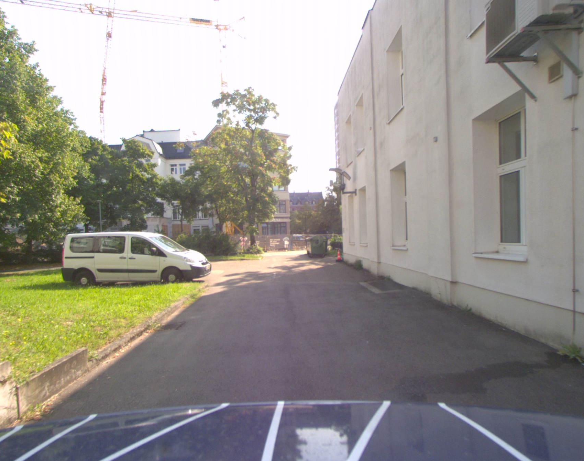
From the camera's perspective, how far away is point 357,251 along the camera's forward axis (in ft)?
44.5

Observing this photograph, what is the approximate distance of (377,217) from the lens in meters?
10.4

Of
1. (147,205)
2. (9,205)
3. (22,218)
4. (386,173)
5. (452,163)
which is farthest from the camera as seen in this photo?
(147,205)

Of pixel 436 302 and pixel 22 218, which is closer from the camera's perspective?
pixel 436 302

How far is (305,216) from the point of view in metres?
79.6

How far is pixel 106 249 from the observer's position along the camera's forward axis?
464 inches

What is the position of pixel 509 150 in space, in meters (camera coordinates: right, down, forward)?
(3.59, -1.30, 5.36)

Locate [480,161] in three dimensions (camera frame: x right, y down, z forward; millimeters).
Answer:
(3086, -1115, 5308)

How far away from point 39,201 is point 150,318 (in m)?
15.0

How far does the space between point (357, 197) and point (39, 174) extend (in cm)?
1486

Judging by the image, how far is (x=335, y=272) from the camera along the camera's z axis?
1196 cm

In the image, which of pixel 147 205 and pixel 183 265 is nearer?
pixel 183 265

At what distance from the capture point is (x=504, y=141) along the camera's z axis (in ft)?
17.5

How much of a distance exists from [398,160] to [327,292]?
13.1 feet

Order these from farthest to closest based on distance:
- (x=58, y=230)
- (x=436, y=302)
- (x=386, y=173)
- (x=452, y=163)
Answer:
(x=58, y=230) > (x=386, y=173) > (x=436, y=302) > (x=452, y=163)

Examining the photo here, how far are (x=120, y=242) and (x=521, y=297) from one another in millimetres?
12112

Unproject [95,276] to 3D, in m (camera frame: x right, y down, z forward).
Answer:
(-6.49, 1.53, 10.06)

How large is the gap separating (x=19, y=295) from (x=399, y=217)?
1116cm

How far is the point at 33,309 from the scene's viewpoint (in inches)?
240

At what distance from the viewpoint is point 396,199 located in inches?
364

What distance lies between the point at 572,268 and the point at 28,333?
7336 mm

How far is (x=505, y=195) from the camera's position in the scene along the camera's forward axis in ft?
17.4

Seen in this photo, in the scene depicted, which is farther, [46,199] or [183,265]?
[46,199]
